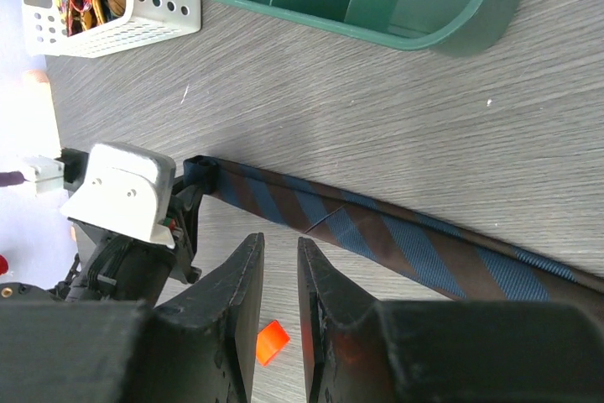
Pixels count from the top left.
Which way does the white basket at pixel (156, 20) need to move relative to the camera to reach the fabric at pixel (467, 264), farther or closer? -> Closer.
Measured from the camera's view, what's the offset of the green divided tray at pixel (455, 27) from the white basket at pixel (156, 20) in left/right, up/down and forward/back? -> Right: 187 millimeters, then down: 97 millimeters, then back: 186 millimeters.
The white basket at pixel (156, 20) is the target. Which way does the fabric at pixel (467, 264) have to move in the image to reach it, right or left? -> Left.
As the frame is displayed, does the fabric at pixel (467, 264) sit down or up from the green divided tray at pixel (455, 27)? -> Down.
